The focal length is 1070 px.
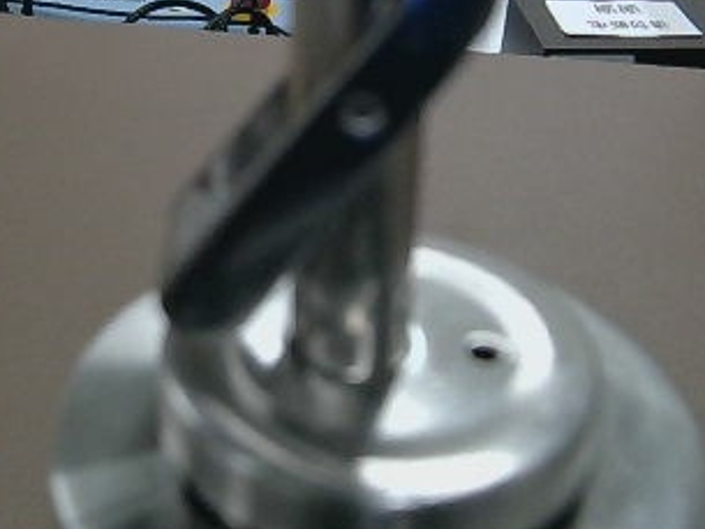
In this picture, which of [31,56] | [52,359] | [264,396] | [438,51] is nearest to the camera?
[438,51]

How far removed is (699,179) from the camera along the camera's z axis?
1.445ft

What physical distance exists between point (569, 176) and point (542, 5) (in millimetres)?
250

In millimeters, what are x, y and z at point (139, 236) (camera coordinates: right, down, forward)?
(-77, -10, 382)

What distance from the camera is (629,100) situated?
1.605 feet

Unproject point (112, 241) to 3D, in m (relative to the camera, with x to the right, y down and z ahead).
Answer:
(-0.087, -0.008, 0.380)

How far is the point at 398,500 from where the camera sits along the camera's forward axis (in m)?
0.188

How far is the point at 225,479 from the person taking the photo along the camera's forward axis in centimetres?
19.6

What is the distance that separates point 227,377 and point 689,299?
225mm

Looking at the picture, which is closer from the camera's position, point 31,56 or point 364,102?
point 364,102

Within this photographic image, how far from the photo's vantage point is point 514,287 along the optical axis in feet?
0.756

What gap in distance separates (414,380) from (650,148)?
0.929 feet

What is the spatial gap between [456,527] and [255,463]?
1.43 inches

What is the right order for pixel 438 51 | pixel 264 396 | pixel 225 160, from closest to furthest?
pixel 438 51 → pixel 225 160 → pixel 264 396

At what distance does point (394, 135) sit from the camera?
0.162m

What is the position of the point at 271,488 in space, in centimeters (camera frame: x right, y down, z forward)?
(-1.4, 4.0, 19.2)

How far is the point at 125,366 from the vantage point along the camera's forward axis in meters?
0.235

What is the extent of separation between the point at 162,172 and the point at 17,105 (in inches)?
3.32

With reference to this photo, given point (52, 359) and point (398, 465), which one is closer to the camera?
point (398, 465)

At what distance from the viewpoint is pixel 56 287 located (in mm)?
356

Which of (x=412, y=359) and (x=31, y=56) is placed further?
(x=31, y=56)

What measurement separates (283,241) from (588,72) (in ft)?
1.197

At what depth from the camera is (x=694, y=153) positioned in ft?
1.498
